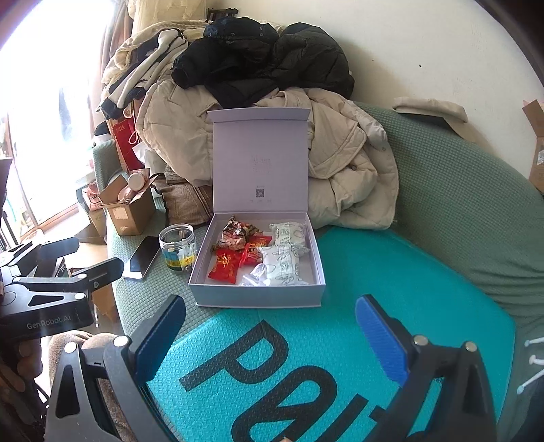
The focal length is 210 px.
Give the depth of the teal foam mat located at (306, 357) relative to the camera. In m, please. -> 0.277
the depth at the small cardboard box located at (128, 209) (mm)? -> 450
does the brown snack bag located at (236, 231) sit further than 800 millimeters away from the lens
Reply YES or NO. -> NO
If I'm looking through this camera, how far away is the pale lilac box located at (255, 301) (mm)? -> 336
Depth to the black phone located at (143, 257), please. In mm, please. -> 433
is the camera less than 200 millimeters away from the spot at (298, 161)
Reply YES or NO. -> NO
